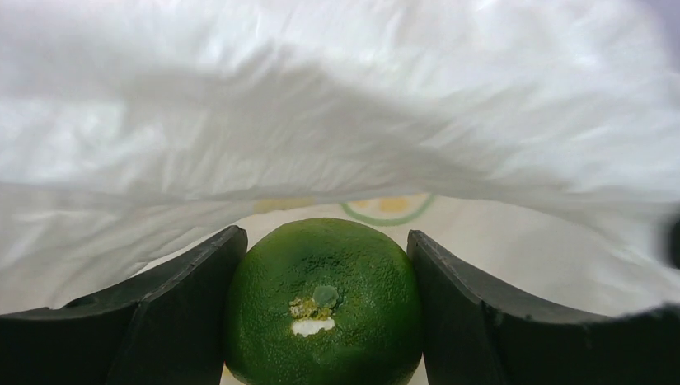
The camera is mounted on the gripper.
**Tell me the depth offset from the spot at [284, 255] to the spot at [6, 263]. Report lengths in m.**
0.079 m.

**Tell me the depth offset from the spot at [173, 325] to the spot at [62, 195]. Report lengths in m.**
0.124 m.

**Tell me the depth offset from the green fake citrus at [323, 307] to the spot at [497, 232]. Report lengths in m.**
0.117 m.

